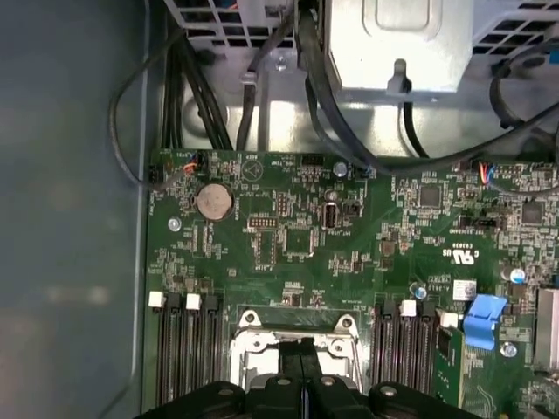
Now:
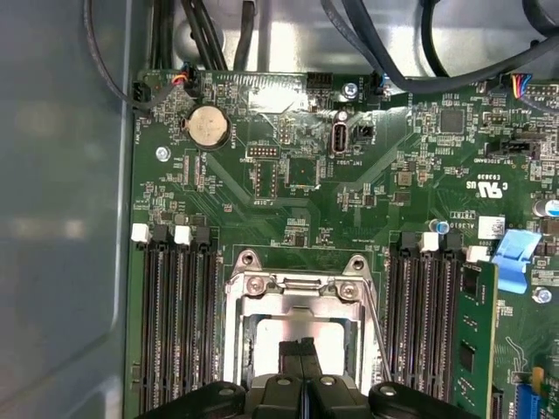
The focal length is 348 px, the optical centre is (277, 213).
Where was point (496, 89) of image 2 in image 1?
[468, 171]
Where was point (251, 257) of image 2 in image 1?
[253, 316]
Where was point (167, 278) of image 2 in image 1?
[179, 335]
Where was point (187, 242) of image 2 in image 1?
[197, 307]
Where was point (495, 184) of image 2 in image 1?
[468, 252]
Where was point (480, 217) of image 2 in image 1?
[455, 281]
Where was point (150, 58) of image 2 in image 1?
[162, 135]
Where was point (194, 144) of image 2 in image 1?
[202, 216]
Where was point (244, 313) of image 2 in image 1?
[246, 366]
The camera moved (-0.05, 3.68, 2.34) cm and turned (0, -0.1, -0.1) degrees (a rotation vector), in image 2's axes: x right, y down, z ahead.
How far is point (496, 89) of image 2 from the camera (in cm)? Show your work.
In image 1: (468, 171)
Lens distortion: small
Corrected for the turn = (468, 171) rotated by (0, 0.1, 0.1) degrees = (469, 171)
Shift in y = 171 - 89 = 82 px
Pixels from centre = 171 - 213 = -42 px
Depth = (focal length × move down - pixels from centre × move ahead) / shift = (348 × 3.68 - (-42) × 2.34) / 82 = (1280.64 - (-98.28)) / 82 = 1378.92 / 82 = 16.8 cm
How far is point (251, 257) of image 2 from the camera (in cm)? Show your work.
In image 1: (253, 316)
Lens distortion: small
Corrected for the turn = (253, 316) rotated by (0, 0.1, 0.1) degrees = (253, 316)
Shift in y = 316 - 257 = 59 px
Pixels from centre = 316 - 213 = 103 px
Depth = (focal length × move down - pixels from centre × move ahead) / shift = (348 × 3.68 - 103 × 2.34) / 59 = (1280.64 - 241.02) / 59 = 1039.62 / 59 = 17.6 cm
